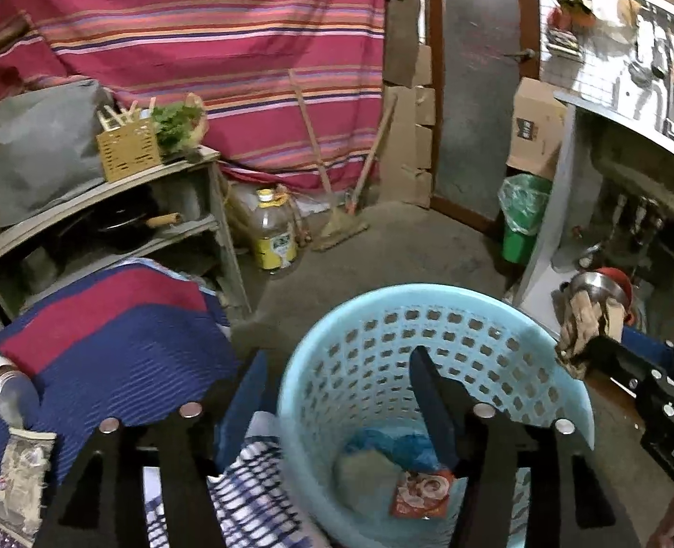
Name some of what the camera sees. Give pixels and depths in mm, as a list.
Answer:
- red wrapper (419, 494): 287 mm
- light blue basket (431, 310): 286 mm
- pale cloth bag (364, 472): 315 mm
- checked cloth (260, 525): 113 mm

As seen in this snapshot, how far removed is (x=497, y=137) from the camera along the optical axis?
1137mm

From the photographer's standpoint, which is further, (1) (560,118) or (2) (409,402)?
(1) (560,118)

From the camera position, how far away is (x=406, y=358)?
318 millimetres

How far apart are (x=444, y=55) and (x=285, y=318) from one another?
1.45 meters

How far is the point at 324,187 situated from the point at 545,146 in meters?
1.02

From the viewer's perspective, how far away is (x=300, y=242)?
4.231ft

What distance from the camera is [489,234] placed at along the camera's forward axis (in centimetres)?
139.7

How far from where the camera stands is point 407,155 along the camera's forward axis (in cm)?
152.8

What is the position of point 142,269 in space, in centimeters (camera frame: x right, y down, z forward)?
(-26.2, -0.7, 33.6)

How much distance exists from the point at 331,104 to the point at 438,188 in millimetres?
743

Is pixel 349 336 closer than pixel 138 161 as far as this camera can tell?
Yes

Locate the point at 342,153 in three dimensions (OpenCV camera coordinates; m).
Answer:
(0.029, -0.594, 1.369)

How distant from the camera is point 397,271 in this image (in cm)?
117.2

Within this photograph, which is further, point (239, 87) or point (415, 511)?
point (239, 87)

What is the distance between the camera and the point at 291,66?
40.89 inches

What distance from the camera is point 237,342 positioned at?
0.88m

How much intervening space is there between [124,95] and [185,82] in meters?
0.23
